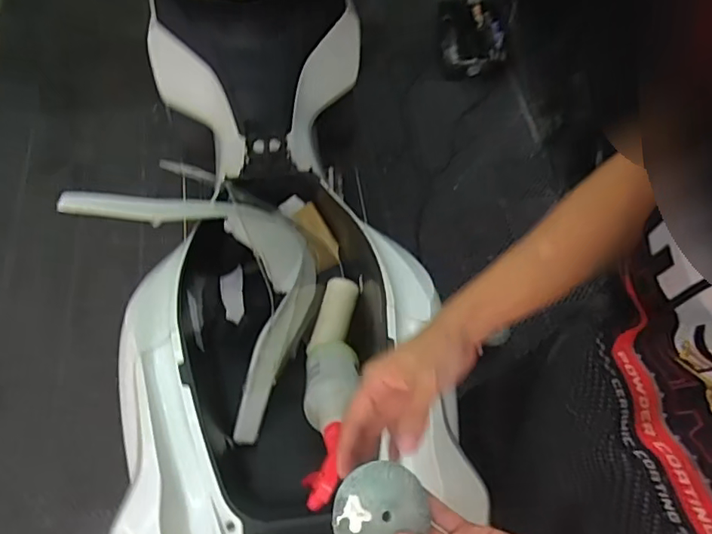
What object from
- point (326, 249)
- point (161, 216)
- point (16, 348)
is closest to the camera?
point (161, 216)

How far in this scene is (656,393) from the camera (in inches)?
13.87

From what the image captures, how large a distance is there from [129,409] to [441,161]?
151.7cm

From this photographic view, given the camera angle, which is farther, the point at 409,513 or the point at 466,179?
the point at 466,179

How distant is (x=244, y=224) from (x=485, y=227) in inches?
38.86

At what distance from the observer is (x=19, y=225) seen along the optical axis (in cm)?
153.1

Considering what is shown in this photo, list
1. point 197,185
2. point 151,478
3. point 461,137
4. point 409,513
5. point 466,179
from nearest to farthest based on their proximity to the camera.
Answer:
point 409,513 < point 151,478 < point 197,185 < point 466,179 < point 461,137

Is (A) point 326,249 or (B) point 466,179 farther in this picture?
(B) point 466,179

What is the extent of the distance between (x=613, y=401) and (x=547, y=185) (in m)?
1.551

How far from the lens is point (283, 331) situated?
0.885 meters

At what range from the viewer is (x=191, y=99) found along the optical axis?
1.238 metres

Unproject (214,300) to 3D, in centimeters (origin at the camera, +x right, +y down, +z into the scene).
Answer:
(-27.8, 6.6, 106.0)

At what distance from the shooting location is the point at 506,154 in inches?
78.91

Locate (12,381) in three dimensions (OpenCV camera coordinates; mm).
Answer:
(-977, 325, 1500)

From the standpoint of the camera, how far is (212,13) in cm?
113.1

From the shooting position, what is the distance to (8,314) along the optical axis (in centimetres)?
150.6

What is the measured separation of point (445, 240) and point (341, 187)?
449 millimetres

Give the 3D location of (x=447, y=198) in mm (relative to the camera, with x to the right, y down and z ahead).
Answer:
(294, -221, 1793)

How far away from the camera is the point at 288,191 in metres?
1.116

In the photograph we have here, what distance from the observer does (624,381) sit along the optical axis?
384mm

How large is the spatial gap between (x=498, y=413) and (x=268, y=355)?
1.178 ft

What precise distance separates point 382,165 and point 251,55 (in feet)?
2.507
